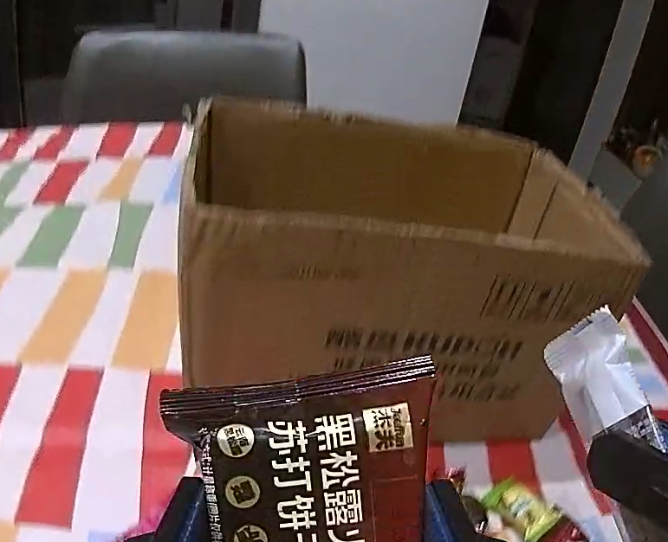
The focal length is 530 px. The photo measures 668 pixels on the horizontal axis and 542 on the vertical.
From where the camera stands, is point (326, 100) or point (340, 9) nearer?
point (340, 9)

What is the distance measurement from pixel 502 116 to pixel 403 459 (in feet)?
12.761

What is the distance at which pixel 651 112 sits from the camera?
227.0 cm

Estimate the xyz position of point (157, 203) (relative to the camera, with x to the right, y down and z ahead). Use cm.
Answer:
(-17.3, -7.1, 50.6)

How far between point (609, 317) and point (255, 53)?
0.738 m

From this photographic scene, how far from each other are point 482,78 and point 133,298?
3543 millimetres

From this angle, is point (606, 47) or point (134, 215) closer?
point (134, 215)

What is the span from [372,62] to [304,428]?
143.0 centimetres

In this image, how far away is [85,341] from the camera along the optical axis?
340mm

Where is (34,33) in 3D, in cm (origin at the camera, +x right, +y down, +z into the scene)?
(-191.1, -164.9, 285.8)

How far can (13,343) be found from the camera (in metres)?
0.326

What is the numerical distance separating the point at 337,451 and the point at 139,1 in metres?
3.504

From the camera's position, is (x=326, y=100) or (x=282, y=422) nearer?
(x=282, y=422)

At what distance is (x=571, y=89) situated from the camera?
279.5 cm

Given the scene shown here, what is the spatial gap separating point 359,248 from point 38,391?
0.229m

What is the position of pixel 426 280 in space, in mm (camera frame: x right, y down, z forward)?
(41, 4, 232)

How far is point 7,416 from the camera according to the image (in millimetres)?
277

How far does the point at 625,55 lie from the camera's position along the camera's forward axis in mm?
2221

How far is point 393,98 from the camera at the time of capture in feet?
4.814

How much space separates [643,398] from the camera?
13.6 cm

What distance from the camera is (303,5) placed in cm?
128.5

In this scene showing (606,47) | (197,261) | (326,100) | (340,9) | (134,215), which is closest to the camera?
(197,261)

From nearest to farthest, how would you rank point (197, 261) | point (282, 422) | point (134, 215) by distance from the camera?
1. point (282, 422)
2. point (197, 261)
3. point (134, 215)
